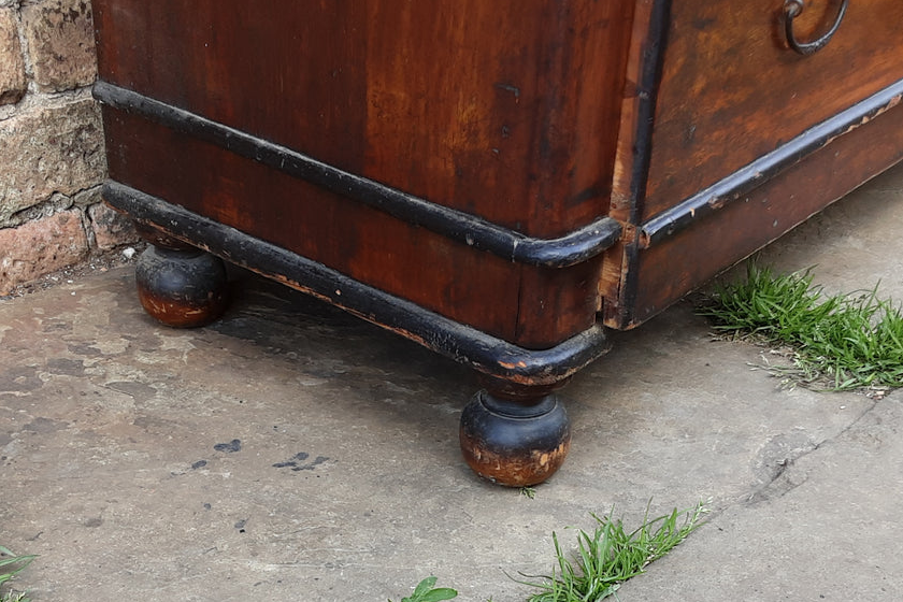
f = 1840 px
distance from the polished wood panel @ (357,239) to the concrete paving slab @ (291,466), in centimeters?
18.6cm
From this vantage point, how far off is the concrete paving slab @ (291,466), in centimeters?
144.1cm
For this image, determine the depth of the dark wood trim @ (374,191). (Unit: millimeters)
1332mm
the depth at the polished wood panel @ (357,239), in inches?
54.2in
